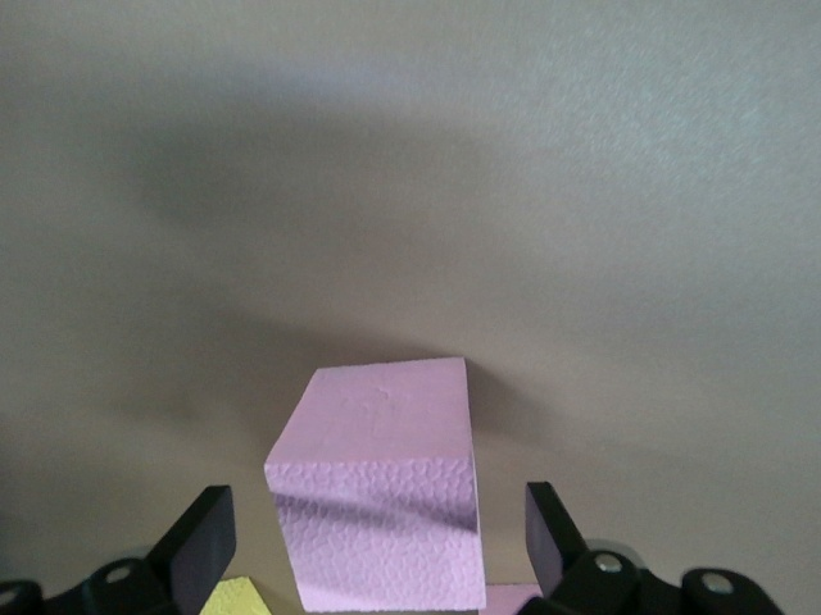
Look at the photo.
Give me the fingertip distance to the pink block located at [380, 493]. 2.9 centimetres
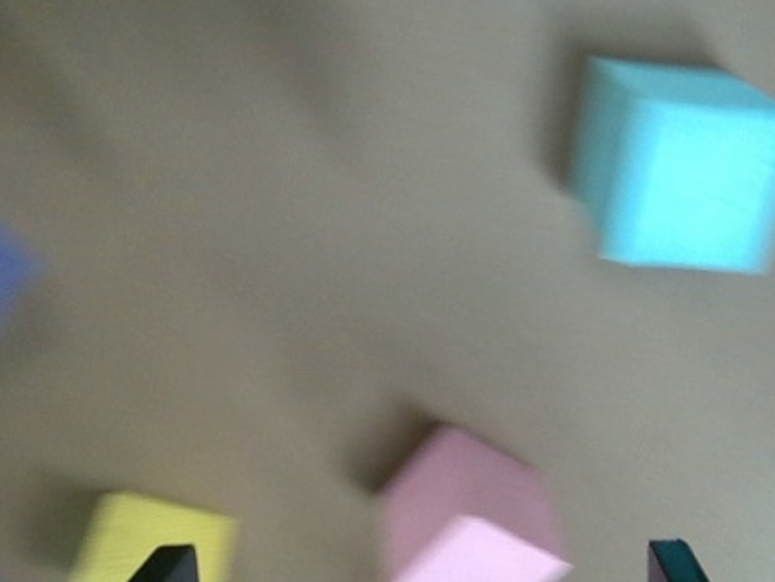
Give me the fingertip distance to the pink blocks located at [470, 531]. 17.4 centimetres
